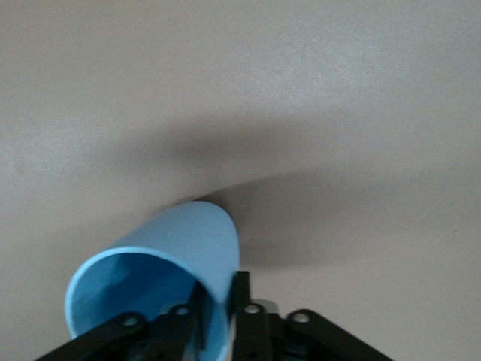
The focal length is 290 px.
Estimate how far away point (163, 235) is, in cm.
13.5
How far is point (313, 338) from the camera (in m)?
0.098
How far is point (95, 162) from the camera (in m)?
0.225
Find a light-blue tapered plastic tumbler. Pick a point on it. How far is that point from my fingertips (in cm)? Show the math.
Where the fingertips would meet: pixel (223, 287), depth ≈ 16.4 cm
Light-blue tapered plastic tumbler: pixel (146, 274), depth ≈ 18.8 cm
Ahead = object depth - fingertip depth = 18.8 - 16.4 = 2.4 cm
Right of the fingertips ≈ -5.1 cm
Down from the fingertips ≈ 0.1 cm
Straight-line distance = √(ahead² + right² + down²) = √(2.4² + (-5.1)² + 0.1²) = 5.6 cm
